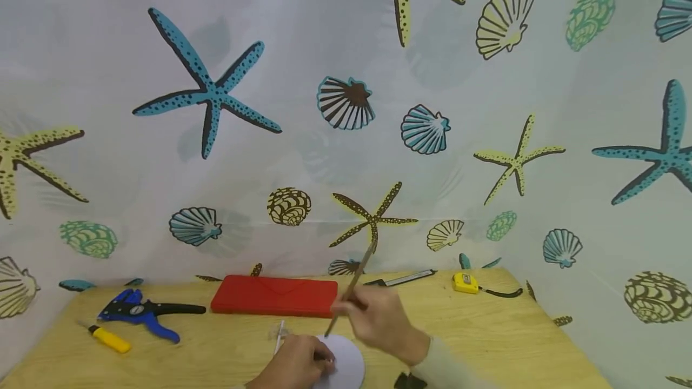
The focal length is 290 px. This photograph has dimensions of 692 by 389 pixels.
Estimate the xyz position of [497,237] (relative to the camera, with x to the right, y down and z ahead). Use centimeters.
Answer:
(33.1, 12.5, 72.2)

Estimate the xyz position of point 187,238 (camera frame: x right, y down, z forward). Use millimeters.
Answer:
(-342, 97, 550)

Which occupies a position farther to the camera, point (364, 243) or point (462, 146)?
point (364, 243)

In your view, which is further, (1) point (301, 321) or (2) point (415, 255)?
(2) point (415, 255)

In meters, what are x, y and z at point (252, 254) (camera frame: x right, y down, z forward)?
(-0.241, 0.145, 0.610)

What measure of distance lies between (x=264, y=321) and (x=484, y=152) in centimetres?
56.8

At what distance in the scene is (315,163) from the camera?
1.683 ft

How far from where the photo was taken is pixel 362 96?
0.464m

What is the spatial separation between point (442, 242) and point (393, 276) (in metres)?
0.155

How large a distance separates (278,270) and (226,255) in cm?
12.0

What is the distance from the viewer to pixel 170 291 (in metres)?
0.614

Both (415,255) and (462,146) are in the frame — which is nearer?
(462,146)

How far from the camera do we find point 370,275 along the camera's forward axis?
2.336 feet

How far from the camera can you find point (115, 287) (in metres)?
0.603

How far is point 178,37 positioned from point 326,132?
24.0 centimetres

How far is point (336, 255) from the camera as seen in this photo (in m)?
0.663

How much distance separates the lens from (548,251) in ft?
2.123

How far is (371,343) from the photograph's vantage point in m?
0.367

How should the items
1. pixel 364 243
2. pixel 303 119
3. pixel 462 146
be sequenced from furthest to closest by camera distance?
pixel 364 243, pixel 462 146, pixel 303 119

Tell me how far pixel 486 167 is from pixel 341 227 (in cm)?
33.5

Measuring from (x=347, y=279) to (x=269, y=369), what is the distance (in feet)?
0.948

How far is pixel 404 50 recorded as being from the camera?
17.30 inches

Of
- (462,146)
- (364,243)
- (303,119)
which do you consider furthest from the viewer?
(364,243)
